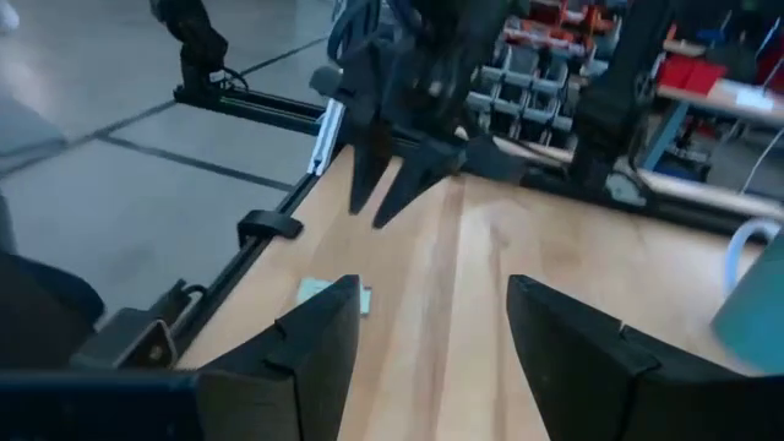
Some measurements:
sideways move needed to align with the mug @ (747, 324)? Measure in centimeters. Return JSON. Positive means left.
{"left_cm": -31.0}
